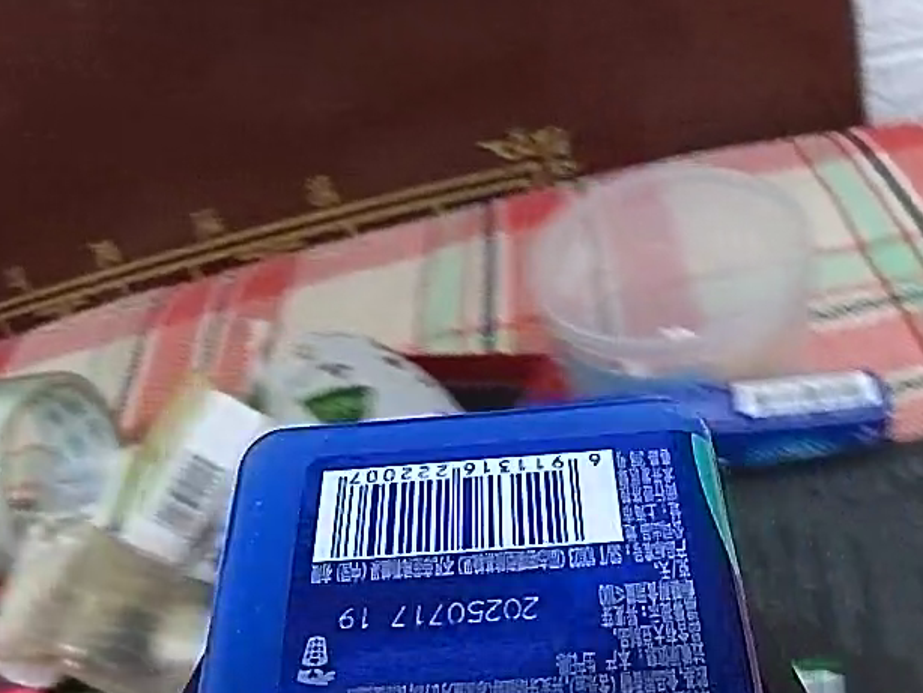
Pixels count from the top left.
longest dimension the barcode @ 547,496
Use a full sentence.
Tip to tip, the barcode @ 547,496 measures about 1.3 inches.

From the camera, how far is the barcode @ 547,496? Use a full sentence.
The distance from the camera to the barcode @ 547,496 comes out to 3.8 inches.

